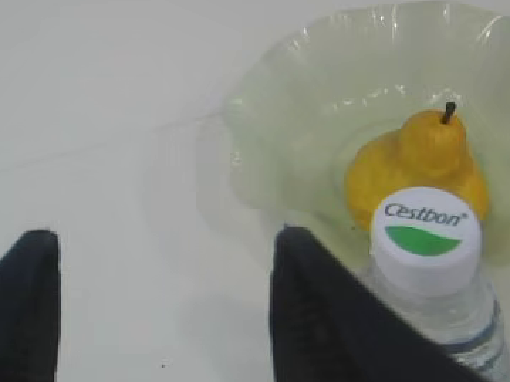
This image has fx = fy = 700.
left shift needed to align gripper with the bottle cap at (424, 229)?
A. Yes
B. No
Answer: B. No
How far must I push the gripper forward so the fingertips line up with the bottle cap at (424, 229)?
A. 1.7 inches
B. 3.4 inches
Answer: B. 3.4 inches
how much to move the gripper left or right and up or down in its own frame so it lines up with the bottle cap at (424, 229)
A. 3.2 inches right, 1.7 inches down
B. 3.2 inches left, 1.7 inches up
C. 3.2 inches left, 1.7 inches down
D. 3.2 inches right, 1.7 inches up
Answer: A. 3.2 inches right, 1.7 inches down
